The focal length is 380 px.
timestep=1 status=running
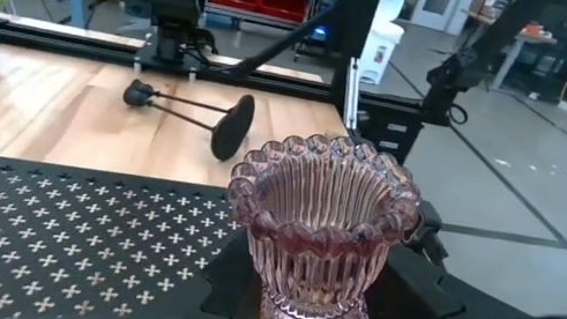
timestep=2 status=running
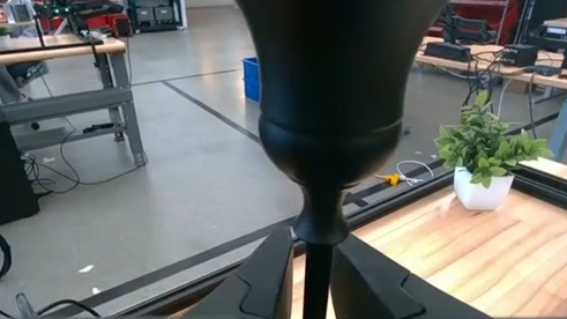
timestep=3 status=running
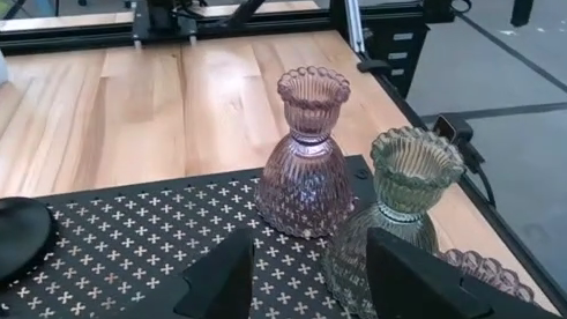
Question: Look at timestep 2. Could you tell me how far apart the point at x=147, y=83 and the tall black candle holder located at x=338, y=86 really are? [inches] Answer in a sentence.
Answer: My estimate is 191.9 inches.

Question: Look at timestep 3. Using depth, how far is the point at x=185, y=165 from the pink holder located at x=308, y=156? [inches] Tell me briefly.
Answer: Estimated: 12.0 inches.

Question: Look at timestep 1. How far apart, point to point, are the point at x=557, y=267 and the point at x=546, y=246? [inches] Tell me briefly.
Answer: approx 6.8 inches

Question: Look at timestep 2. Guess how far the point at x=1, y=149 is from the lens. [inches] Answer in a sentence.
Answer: It's roughly 72.6 inches from the lens.

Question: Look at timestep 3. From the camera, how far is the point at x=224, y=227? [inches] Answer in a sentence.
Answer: That's 9.7 inches.

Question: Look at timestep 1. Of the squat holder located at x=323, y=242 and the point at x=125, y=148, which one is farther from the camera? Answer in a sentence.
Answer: The point at x=125, y=148 is the farther one.

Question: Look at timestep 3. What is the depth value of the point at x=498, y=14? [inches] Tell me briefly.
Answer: Depth: 128.4 inches.

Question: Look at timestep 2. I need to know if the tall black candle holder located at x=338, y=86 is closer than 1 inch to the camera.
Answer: No.

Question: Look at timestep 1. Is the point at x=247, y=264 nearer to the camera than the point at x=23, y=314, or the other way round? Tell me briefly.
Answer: The point at x=247, y=264.

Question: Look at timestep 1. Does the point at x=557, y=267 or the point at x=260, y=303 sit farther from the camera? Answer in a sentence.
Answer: The point at x=557, y=267 is the more distant one.

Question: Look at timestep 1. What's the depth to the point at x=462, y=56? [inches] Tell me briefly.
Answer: 31.3 inches.

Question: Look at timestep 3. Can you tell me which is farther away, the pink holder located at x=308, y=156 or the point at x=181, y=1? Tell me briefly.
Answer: Probably the point at x=181, y=1.

